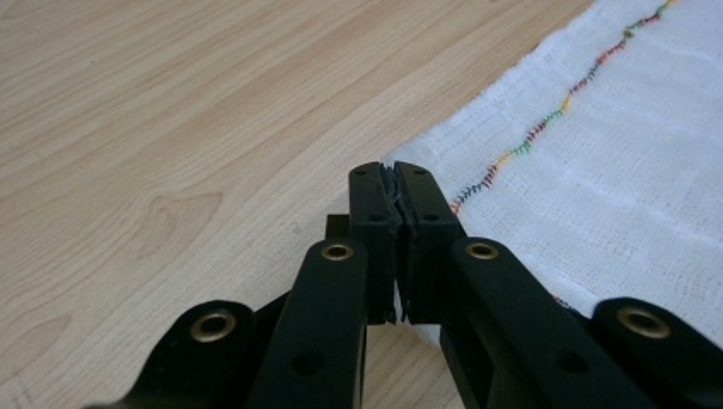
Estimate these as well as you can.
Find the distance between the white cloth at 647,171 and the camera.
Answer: Somewhere near 0.155 metres.
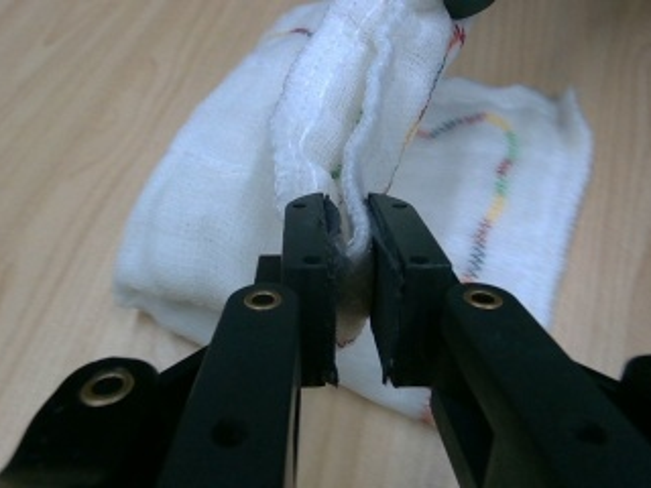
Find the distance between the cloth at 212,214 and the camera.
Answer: Somewhere near 0.120 metres.
